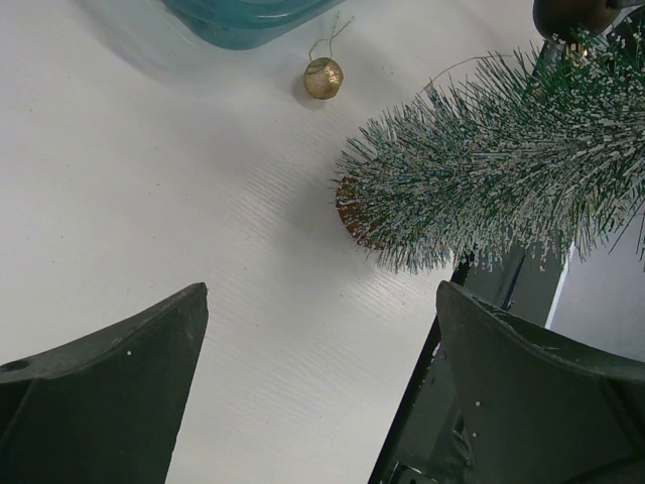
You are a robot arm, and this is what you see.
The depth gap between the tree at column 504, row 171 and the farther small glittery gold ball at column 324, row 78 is 6.1 inches.
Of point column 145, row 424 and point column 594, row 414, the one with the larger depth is point column 145, row 424.
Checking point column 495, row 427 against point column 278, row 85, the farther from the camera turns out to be point column 278, row 85.
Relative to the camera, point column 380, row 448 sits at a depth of 13.8 inches.
